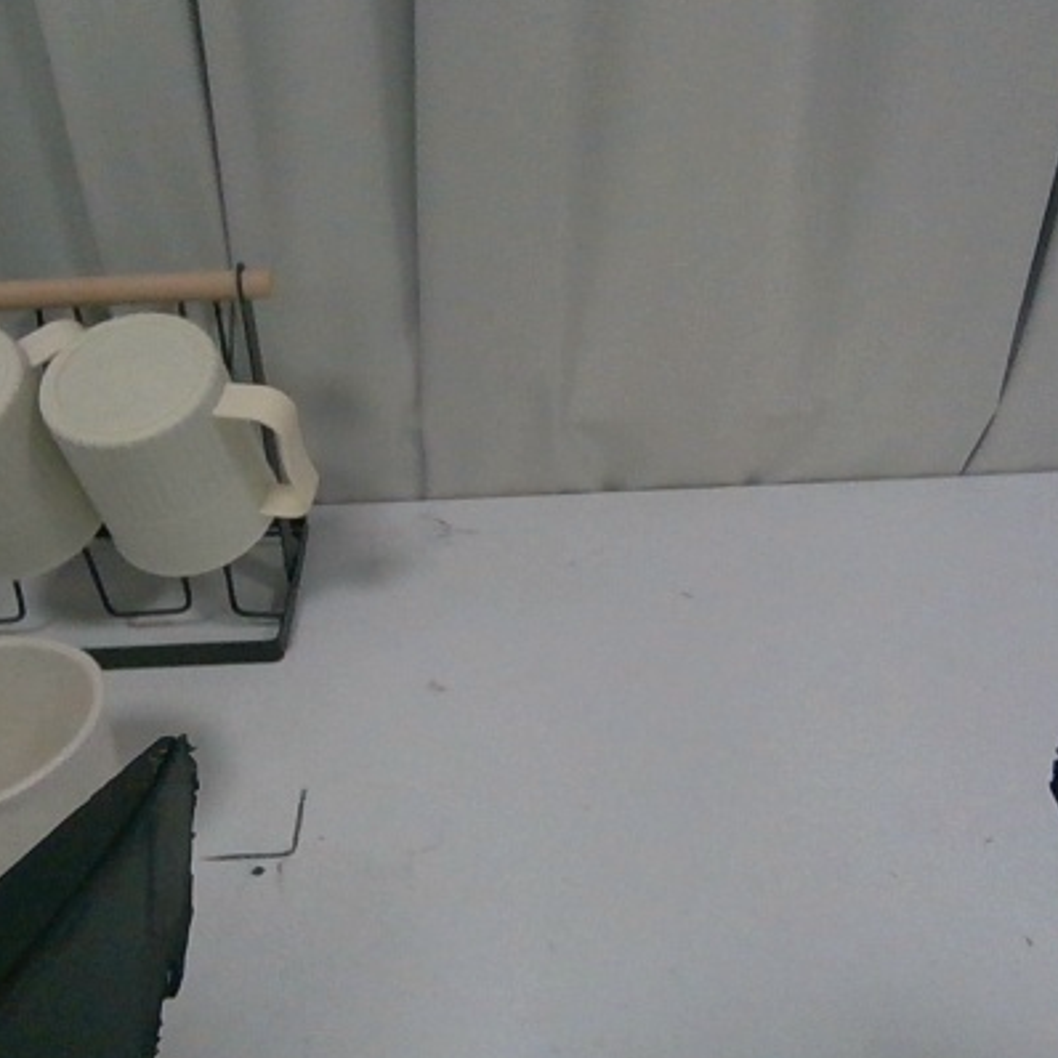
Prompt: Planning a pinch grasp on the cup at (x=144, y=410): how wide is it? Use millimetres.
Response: ~81 millimetres

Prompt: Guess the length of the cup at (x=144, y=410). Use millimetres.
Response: ~117 millimetres

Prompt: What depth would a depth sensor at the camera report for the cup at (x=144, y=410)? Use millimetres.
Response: ~422 millimetres

